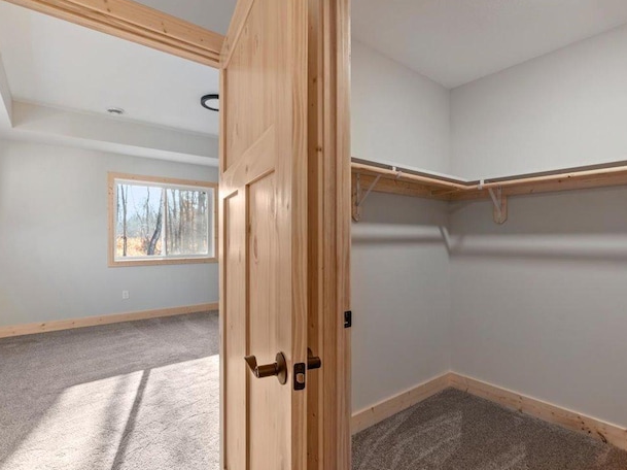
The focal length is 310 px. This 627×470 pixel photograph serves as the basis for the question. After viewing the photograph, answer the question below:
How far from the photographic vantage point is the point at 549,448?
6.11ft

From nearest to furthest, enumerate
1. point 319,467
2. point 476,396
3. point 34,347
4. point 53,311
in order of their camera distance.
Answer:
point 319,467 < point 476,396 < point 34,347 < point 53,311

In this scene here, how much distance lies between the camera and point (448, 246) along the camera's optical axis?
266cm

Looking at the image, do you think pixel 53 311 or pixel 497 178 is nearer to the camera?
pixel 497 178

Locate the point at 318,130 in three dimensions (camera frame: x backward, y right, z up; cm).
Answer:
(-93, 2, 31)

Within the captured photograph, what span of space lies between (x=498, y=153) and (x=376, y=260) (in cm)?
132

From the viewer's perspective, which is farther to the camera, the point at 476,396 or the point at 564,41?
the point at 476,396

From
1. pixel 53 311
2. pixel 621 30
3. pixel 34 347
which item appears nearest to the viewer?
pixel 621 30

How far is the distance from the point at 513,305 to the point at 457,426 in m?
0.94

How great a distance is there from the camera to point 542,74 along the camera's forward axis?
7.30 ft

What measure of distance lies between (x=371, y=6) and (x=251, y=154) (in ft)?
4.55

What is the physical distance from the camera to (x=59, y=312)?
405cm

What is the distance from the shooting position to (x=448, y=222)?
268 centimetres

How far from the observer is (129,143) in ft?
13.3

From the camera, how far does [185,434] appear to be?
1.96 meters

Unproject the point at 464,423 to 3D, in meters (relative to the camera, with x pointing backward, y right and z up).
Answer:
(-2.10, 1.01, -1.26)

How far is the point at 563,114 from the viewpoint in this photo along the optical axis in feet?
7.01

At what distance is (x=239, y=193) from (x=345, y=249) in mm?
434

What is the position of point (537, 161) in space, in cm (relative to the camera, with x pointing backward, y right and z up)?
(-226, 160, 52)

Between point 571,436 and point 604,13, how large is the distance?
8.30 ft

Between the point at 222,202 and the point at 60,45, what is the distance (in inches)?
89.9

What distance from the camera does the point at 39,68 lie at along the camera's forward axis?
109 inches

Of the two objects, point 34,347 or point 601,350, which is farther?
point 34,347
